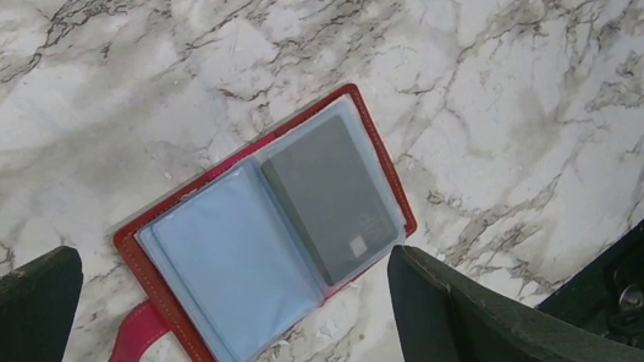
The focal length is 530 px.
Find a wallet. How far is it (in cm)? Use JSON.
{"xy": [245, 248], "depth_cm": 28.1}
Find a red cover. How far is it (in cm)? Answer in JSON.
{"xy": [141, 330], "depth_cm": 27.2}
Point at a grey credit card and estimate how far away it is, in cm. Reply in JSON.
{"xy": [317, 173], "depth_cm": 29.0}
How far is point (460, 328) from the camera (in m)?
0.100
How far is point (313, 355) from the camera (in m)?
0.319
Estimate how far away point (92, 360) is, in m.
0.267
